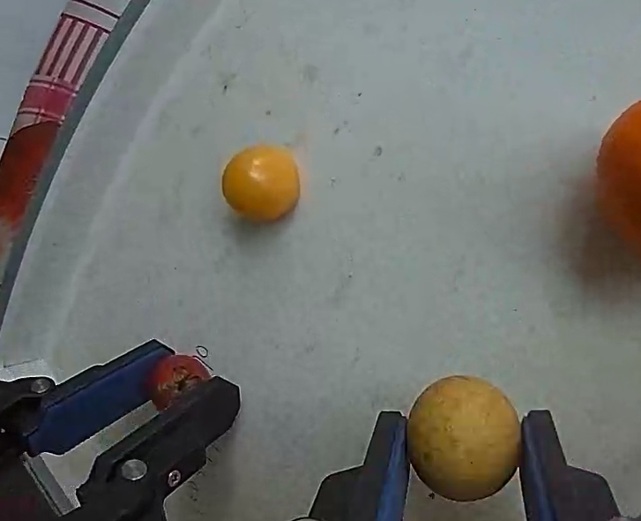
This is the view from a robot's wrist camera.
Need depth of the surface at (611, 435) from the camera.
12.1 cm
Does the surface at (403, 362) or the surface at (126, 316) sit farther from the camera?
The surface at (126, 316)
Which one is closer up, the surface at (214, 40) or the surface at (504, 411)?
The surface at (504, 411)
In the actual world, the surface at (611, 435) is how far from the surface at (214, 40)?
18.4 cm
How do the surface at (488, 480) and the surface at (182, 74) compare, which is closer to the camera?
The surface at (488, 480)
